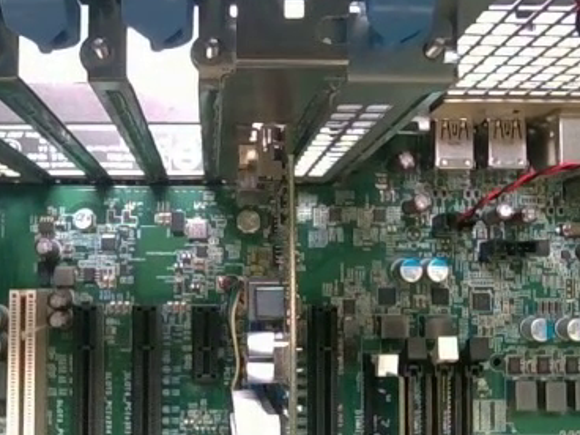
What distance separates the motherboard located at 150,251 from the camera, in cm? Digits only.
21.6
Camera distance of the spot at pixel 202,309, in cm? Digits only.
21.3
What's the range from the camera to the spot at pixel 516,421, in cm? Digits only.
22.4
Depth estimate for the spot at pixel 49,221, please. I need it in cm. Digits only.
21.3
How far back from the lens is the spot at pixel 100,434, in cm? Digits only.
20.6
Camera-to-spot at pixel 130,394 range, in cm? Digits only.
20.9
What's the camera depth reading for the spot at pixel 84,413, in cm? Digits only.
20.6
Please report the distance between the lens and the spot at pixel 51,342. I need it in cm. Digits only.
20.7
